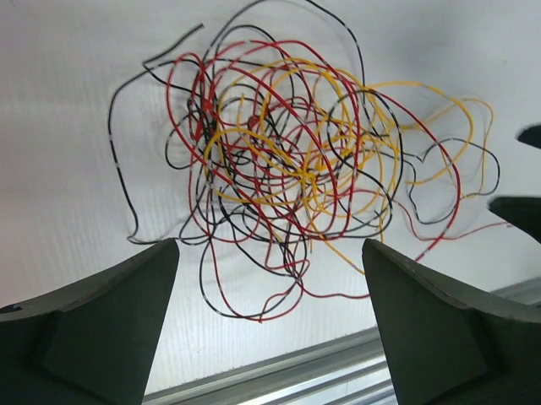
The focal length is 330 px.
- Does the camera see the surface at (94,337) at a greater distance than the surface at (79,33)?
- No
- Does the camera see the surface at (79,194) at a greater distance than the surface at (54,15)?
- Yes
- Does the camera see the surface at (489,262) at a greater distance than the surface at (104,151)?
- Yes
